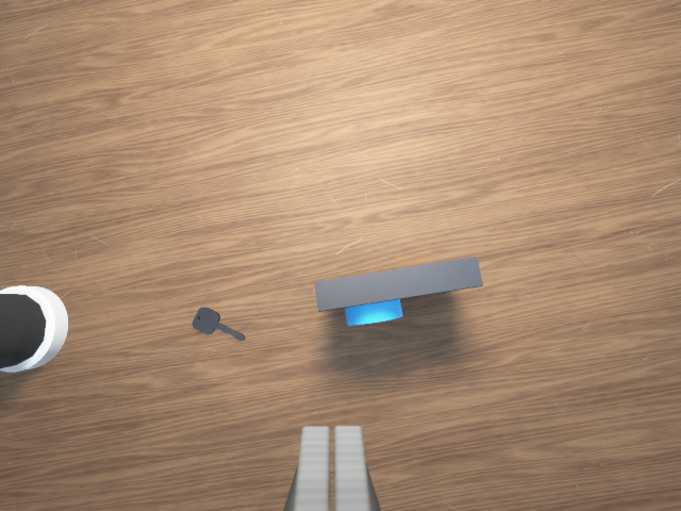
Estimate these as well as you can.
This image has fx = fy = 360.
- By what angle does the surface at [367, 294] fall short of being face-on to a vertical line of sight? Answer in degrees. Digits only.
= 0
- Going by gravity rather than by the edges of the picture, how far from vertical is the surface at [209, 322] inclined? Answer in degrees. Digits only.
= 90
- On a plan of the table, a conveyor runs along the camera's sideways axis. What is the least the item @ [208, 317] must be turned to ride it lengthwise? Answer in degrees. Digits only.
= 24
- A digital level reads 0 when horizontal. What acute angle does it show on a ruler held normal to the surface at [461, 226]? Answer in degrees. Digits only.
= 90
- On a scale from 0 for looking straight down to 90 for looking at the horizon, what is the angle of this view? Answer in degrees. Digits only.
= 7
